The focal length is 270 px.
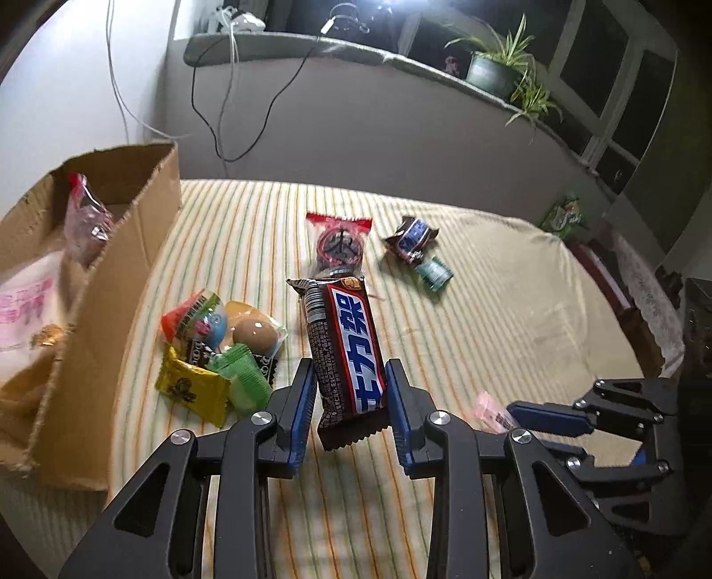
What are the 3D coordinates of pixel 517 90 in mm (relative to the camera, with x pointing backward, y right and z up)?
(-399, 381, 467)

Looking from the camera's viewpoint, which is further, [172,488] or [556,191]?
[556,191]

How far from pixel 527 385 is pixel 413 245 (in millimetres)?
156

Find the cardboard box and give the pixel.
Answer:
(103,285)

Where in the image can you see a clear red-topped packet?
[85, 218]

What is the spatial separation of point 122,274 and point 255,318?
0.281ft

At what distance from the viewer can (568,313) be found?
263mm

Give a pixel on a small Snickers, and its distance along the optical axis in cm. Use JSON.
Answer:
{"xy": [412, 238], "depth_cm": 23.5}

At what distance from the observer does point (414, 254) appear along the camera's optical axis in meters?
0.231

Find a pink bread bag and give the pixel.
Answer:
(25, 303)

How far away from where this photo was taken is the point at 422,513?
10.6 cm

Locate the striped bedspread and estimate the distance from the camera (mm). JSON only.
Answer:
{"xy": [512, 321], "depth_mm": 224}

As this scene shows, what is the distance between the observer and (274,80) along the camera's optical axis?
0.413 meters

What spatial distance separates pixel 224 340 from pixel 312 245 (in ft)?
0.375

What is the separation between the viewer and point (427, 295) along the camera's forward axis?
21.9 cm

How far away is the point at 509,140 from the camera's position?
0.558m

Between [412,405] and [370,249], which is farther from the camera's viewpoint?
[370,249]

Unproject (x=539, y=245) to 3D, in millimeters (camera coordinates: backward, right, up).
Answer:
(-355, 302, 80)

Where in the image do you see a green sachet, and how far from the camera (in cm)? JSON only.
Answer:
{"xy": [434, 272], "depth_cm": 22.5}

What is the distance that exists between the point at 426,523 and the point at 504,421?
71mm

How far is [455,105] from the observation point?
49.2cm

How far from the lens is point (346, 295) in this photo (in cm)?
11.7

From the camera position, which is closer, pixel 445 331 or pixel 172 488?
pixel 172 488
